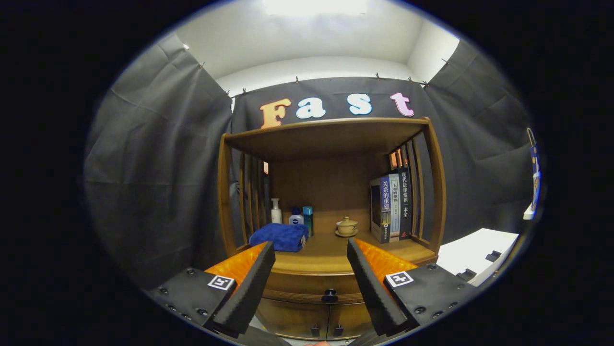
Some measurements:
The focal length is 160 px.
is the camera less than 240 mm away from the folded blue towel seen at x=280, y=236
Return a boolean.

false

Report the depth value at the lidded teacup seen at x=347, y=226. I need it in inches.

24.2 in or so.

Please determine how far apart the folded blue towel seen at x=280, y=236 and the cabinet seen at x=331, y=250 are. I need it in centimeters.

It's about 18.3 cm.

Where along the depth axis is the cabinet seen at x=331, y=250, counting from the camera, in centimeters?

Approximately 48.8 cm.

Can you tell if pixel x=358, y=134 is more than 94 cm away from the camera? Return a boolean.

false

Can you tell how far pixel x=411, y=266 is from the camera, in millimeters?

Around 73 mm.

